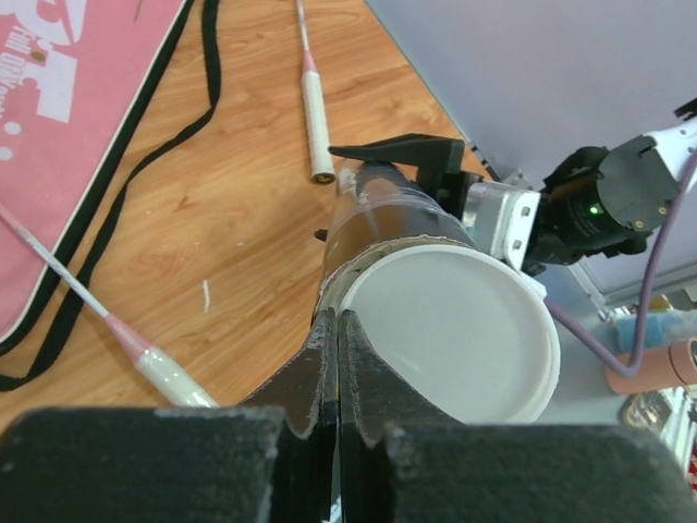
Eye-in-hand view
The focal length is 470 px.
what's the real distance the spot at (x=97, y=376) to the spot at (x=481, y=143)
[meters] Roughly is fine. 0.74
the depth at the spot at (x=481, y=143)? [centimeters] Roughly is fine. 87
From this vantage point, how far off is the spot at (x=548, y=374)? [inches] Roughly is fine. 5
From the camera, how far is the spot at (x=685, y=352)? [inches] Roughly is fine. 27
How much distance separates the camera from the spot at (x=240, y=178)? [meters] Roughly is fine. 0.53
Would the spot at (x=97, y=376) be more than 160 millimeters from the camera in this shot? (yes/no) yes
